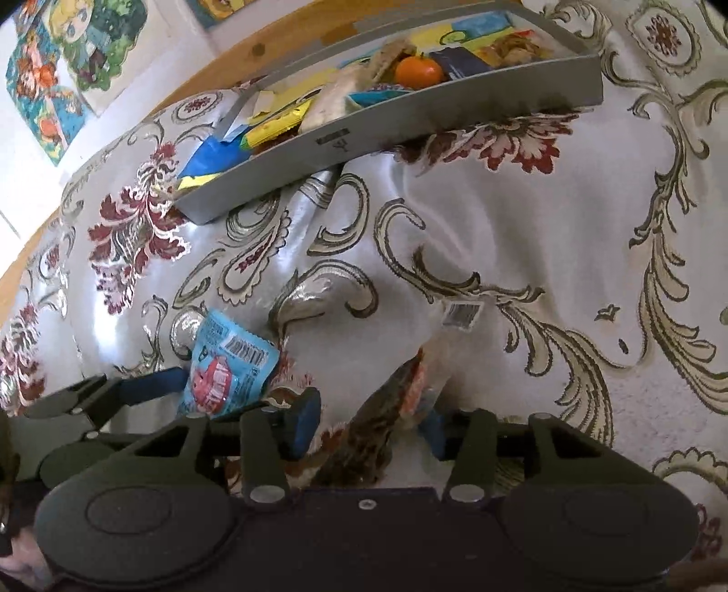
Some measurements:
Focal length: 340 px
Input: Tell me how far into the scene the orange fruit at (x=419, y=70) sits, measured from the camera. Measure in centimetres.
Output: 20.3 centimetres
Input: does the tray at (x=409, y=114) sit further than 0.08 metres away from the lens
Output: Yes
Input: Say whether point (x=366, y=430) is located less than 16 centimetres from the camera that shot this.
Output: Yes
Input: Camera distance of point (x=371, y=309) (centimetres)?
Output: 18.3 centimetres
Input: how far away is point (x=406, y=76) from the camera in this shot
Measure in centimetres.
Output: 20.8 centimetres
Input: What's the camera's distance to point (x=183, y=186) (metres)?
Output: 0.270 metres
